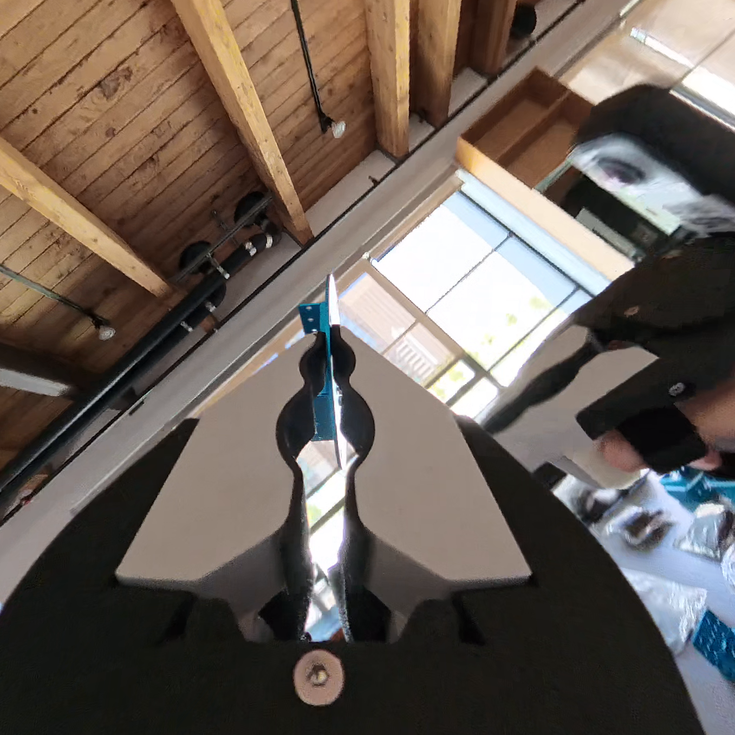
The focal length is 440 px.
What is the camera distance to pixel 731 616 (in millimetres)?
418

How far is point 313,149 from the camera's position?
369.8cm

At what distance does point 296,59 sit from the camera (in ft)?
9.620

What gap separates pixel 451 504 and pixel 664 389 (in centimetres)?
14.7

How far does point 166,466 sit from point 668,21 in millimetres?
6241

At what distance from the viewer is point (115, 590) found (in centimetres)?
6.0

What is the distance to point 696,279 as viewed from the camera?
0.675ft

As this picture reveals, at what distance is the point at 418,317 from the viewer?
4230 mm

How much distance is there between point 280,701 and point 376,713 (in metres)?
0.011

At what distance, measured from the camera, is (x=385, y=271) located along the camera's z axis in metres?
4.363

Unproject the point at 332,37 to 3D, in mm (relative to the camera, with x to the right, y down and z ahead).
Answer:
(-261, -2267, 3019)

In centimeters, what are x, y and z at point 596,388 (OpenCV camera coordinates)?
(9.9, 0.9, 20.1)

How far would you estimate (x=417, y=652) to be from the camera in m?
0.053

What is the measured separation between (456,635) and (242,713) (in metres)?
0.028

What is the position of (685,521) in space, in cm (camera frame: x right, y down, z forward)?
(41.2, 20.2, 60.6)

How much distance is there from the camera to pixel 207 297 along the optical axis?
3.436 metres

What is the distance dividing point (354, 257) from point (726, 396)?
4057 millimetres
